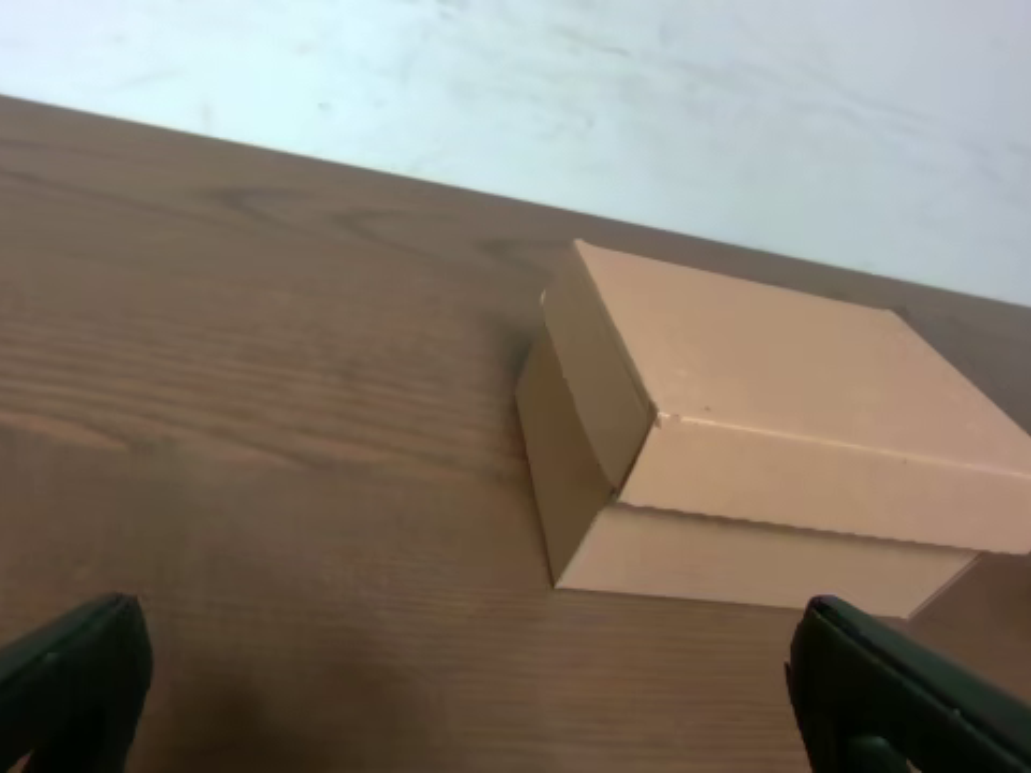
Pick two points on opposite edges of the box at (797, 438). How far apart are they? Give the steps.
Actual size: about 15.6 cm
Edge pixels: (761, 603), (829, 301)
Size in the image = sqrt((829 - 761)^2 + (603 - 301)^2) = 310 px
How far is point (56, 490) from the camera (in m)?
0.274
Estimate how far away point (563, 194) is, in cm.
64.3
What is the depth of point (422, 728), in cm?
24.1
